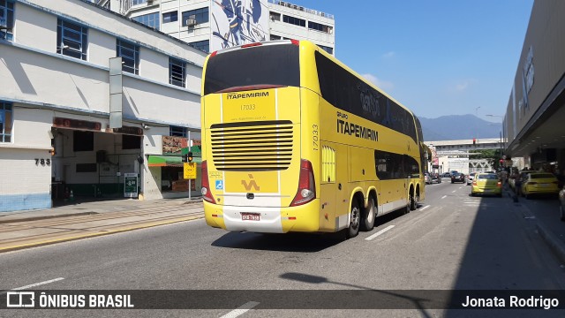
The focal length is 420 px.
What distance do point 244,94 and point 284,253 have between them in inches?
129

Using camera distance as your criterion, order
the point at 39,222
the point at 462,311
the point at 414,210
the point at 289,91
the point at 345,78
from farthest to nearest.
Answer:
the point at 414,210, the point at 39,222, the point at 345,78, the point at 289,91, the point at 462,311

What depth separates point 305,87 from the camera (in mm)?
7832

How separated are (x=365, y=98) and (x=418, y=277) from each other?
570 centimetres

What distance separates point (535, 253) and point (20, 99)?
62.6 feet

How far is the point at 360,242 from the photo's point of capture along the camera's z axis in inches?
371

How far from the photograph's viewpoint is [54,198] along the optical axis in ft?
85.4

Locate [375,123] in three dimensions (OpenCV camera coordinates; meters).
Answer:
(2.63, -1.01, 11.73)

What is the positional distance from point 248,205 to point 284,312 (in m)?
3.60

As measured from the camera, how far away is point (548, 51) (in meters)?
16.5

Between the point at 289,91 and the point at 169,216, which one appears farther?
the point at 169,216

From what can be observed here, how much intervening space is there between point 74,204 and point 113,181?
5.97 m

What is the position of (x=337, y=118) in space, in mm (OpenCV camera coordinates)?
(1188, -865, 8961)

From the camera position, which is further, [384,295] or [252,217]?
[252,217]

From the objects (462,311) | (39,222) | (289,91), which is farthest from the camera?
(39,222)

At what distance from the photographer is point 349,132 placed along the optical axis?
31.5 ft

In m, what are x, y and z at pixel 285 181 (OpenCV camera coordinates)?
(0.06, 0.43, 7.95)

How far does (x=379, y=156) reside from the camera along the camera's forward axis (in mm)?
11977

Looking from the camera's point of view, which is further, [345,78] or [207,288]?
[345,78]

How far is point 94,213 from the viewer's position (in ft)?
58.4

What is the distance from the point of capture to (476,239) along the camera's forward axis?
9.98 m

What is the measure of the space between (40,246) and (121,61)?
1472 centimetres

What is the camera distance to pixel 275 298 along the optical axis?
5.32 meters
